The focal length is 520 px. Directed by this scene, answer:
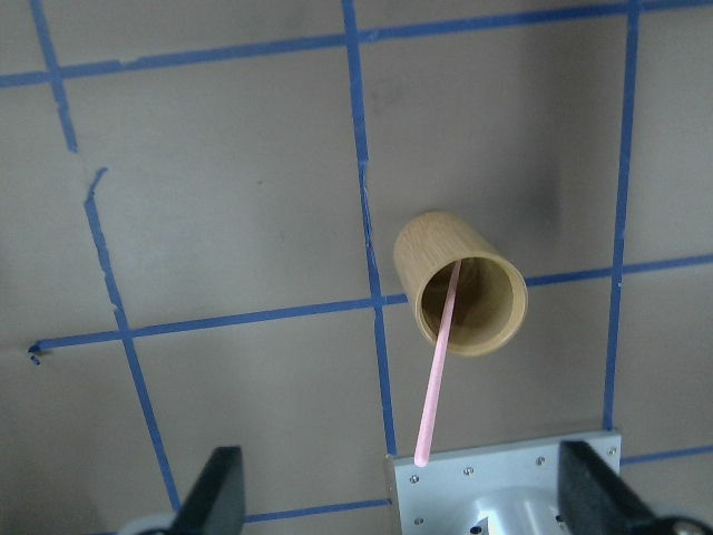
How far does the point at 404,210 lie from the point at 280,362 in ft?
0.643

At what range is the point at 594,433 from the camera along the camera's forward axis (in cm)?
56.9

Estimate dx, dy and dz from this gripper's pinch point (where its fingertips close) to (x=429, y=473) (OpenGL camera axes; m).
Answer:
(0.065, -0.165, -0.402)

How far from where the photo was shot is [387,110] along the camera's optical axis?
44.4 cm

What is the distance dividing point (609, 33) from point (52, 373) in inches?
23.54

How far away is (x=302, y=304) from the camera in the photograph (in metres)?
0.499

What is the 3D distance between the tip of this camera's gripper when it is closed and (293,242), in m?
0.336

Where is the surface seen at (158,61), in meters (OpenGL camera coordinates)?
(-0.163, 0.167, -0.421)

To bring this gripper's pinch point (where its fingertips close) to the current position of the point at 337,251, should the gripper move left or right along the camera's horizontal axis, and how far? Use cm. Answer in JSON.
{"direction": "left", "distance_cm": 3.2}

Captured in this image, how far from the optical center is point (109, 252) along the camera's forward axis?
47.1 centimetres

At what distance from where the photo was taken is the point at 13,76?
41.8 centimetres

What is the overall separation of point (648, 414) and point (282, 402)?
399 mm

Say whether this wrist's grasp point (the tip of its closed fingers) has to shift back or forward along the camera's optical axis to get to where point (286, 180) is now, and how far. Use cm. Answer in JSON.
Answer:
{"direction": "forward", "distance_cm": 29.8}

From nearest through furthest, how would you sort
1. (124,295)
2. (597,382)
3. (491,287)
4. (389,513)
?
1. (491,287)
2. (124,295)
3. (597,382)
4. (389,513)

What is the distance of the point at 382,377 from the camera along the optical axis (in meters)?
0.532

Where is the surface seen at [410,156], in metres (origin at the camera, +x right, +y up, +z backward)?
(0.046, 0.098, -0.458)

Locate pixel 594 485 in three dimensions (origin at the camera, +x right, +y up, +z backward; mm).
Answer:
(56, -52, -123)

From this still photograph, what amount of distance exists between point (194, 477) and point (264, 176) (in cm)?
33.7

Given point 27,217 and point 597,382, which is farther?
point 597,382

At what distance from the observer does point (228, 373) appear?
520 mm

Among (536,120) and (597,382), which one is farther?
(597,382)

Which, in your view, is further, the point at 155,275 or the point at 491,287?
the point at 155,275

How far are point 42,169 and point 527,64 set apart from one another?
1.388 ft

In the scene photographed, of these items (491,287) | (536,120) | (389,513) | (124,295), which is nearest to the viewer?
(491,287)

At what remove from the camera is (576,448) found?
137 mm

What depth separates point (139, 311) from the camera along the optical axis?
0.492 m

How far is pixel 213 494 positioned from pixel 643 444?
1.967 ft
